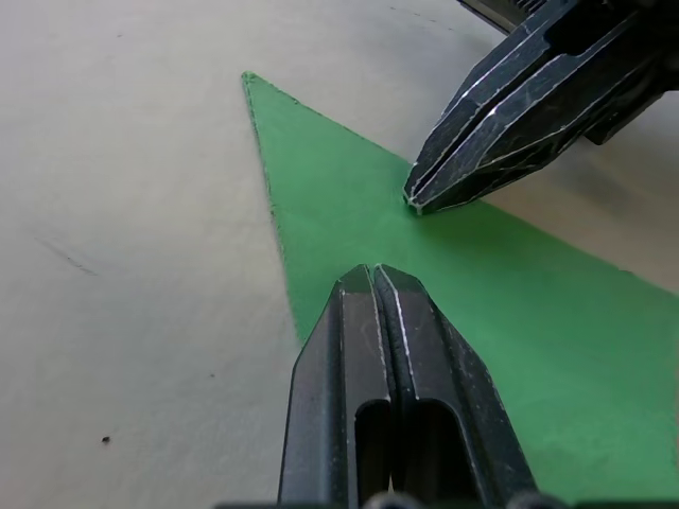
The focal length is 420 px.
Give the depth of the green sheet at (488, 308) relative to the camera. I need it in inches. 4.2
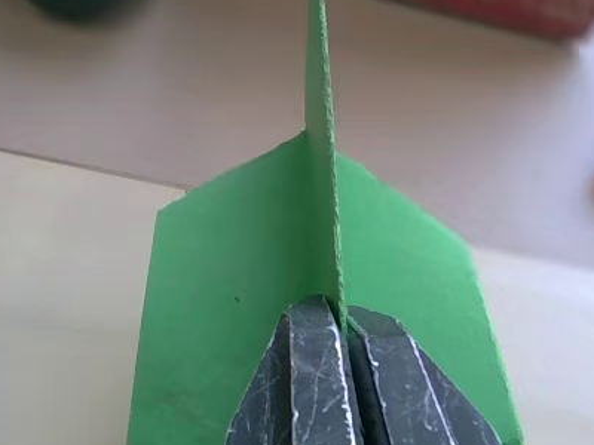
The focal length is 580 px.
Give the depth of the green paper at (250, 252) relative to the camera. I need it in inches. 5.1
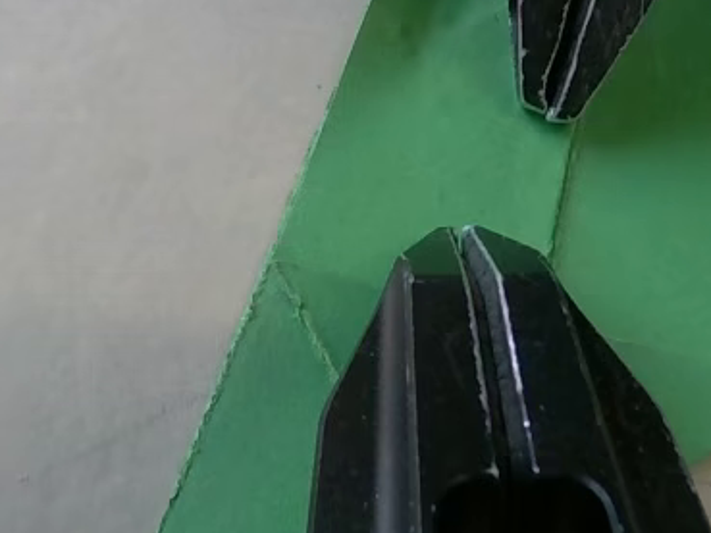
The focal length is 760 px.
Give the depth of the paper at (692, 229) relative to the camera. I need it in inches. 4.1
